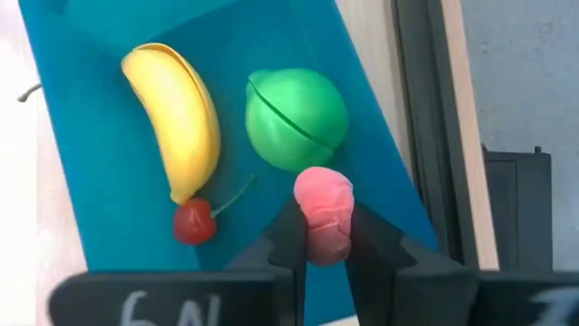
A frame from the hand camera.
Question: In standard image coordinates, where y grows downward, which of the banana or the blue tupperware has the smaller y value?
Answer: the blue tupperware

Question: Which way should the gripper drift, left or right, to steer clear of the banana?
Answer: right

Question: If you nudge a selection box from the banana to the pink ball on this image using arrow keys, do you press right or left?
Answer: right

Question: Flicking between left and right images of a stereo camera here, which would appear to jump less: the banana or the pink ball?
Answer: the banana

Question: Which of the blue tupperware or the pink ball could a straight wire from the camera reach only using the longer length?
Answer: the blue tupperware

